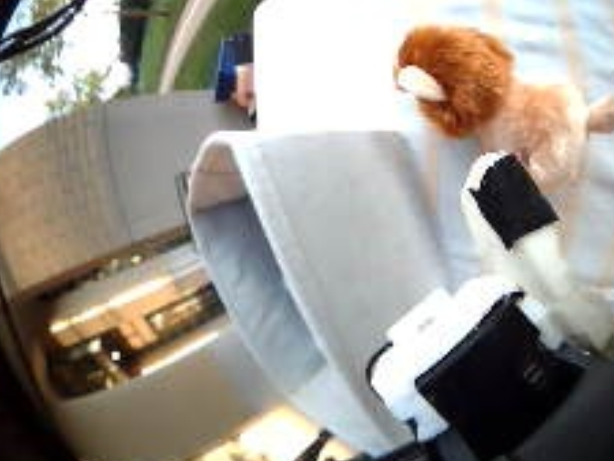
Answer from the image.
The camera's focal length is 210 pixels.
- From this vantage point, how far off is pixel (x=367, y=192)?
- Somewhere near 0.117 metres.
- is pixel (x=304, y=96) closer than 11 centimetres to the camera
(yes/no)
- no
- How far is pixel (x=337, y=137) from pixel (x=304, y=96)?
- Looks like 0.180 metres.
